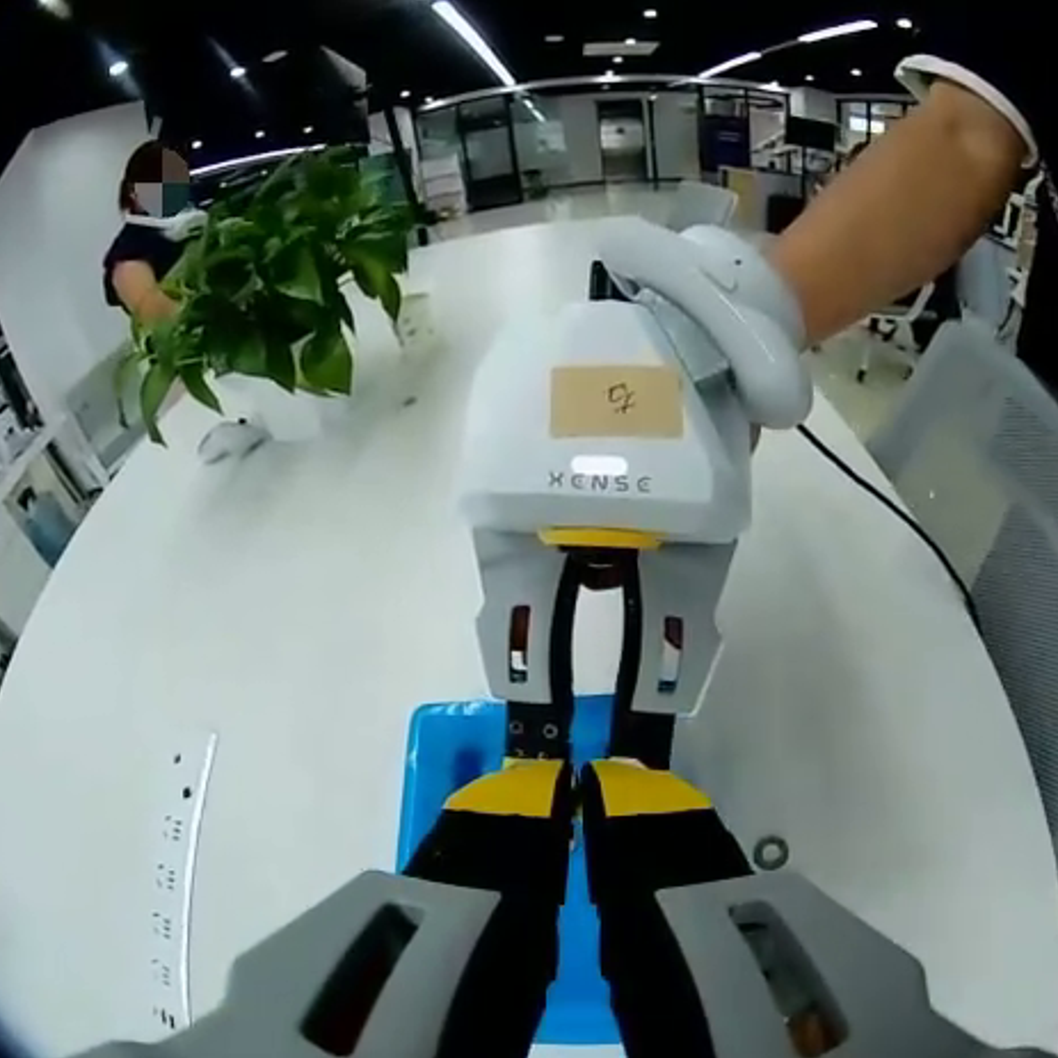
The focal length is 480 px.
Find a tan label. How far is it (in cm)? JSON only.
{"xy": [615, 403], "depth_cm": 9.1}
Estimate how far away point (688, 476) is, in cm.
8.9
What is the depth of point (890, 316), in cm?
166.1
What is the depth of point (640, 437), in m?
0.089
